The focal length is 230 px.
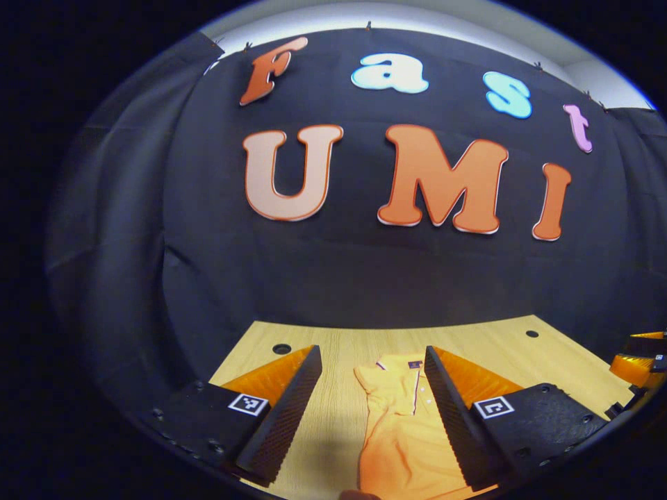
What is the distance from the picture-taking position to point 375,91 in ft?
1.680

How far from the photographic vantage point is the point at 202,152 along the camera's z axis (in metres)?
0.593

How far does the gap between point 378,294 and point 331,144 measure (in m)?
0.545

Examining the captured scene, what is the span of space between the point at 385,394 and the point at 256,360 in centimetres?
37.3

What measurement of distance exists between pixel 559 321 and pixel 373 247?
1.083 m

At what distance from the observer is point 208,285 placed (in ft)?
2.237

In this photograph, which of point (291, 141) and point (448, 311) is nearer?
point (291, 141)

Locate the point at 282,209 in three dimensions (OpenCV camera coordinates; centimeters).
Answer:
(-15.5, -13.6, 64.3)

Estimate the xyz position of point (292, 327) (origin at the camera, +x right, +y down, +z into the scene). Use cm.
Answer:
(-15.7, 31.4, 75.5)

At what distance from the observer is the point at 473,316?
668 mm

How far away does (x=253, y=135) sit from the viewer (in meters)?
0.590

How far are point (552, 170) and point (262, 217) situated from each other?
1011 mm

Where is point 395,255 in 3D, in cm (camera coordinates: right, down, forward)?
(18.4, 2.0, 64.2)

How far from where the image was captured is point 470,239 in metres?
0.585

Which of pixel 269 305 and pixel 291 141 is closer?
pixel 291 141

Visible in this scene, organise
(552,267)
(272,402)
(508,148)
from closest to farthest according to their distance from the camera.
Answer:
(272,402) < (508,148) < (552,267)

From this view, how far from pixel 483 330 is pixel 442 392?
762mm

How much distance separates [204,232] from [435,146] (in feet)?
2.523

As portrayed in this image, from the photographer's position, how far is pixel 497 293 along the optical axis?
625 millimetres

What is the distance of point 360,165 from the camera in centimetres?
58.4

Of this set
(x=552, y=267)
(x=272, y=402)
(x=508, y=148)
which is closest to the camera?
(x=272, y=402)

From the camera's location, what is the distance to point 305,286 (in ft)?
2.313
